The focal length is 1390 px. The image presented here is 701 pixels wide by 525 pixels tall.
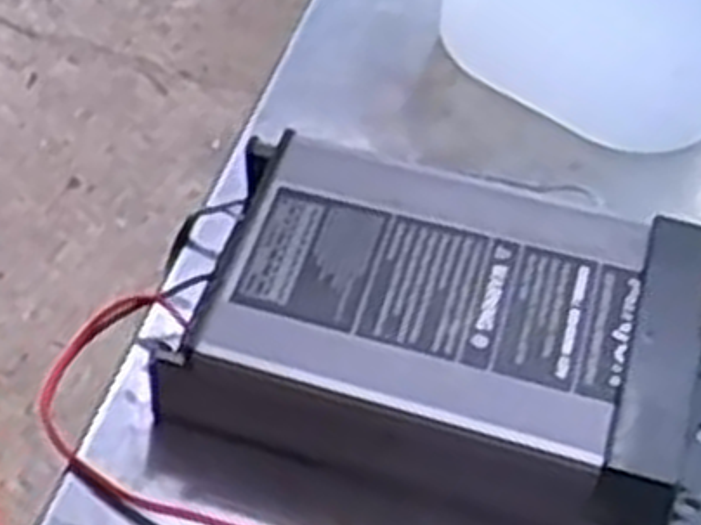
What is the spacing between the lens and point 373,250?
49.4cm

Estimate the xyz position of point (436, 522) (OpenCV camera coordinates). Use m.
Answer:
(0.029, 0.090, 0.500)

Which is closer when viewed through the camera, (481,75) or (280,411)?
(280,411)

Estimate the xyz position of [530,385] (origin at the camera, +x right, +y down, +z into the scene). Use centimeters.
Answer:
(5.7, 3.9, 46.2)

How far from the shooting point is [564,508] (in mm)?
468

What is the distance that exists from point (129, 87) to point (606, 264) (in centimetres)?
123.2

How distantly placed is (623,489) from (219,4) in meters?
1.415

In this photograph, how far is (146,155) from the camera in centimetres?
156.5

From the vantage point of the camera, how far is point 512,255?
0.496 m

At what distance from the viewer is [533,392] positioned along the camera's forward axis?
1.510 feet

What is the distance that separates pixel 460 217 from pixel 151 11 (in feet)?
4.270

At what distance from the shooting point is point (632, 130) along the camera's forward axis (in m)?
0.587

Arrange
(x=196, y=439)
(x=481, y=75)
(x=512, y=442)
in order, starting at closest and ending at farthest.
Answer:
(x=512, y=442) → (x=196, y=439) → (x=481, y=75)

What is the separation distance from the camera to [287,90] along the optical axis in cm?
61.6

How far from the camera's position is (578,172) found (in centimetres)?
58.8

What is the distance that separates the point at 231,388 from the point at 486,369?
85 millimetres

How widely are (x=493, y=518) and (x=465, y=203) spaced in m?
0.110

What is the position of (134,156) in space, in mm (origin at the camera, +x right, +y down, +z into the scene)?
(-246, -120, 1567)

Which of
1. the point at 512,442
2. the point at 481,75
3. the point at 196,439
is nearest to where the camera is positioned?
the point at 512,442

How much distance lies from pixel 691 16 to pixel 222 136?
1084 mm

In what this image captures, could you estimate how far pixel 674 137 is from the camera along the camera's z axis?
0.584m

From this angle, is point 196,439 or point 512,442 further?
point 196,439

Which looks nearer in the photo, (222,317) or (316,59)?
(222,317)
